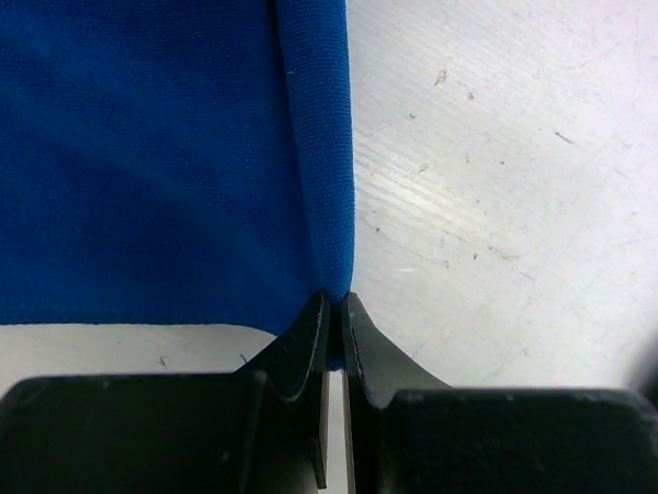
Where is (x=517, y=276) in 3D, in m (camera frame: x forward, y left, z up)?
(0.193, -0.085, -0.013)

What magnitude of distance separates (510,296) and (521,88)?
9.2 cm

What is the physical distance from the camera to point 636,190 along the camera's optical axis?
19.8 centimetres

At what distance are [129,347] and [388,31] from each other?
162mm

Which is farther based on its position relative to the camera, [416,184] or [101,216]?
[416,184]

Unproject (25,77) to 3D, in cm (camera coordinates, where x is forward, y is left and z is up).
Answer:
(15.2, 10.6, 5.9)

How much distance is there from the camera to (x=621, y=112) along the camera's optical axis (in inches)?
7.59

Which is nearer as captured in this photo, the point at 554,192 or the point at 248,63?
the point at 248,63

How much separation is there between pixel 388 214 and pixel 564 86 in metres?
0.10

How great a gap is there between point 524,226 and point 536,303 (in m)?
0.04

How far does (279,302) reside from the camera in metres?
0.17

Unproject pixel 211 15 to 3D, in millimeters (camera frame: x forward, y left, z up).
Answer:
(158, 43, 84)

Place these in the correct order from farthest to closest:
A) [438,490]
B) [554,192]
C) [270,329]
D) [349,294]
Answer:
1. [554,192]
2. [270,329]
3. [349,294]
4. [438,490]

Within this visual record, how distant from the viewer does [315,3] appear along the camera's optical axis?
0.15 meters

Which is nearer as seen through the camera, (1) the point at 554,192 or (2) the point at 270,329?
(2) the point at 270,329

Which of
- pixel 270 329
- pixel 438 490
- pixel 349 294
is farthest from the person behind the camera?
pixel 270 329

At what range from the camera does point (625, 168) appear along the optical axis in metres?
0.20

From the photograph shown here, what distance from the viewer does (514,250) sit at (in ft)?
0.63

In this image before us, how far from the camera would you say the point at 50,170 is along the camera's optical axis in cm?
15.7

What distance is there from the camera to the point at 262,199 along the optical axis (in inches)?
6.35

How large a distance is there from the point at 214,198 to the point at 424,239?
0.288 feet

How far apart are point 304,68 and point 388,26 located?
4.5 centimetres

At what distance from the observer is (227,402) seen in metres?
0.03
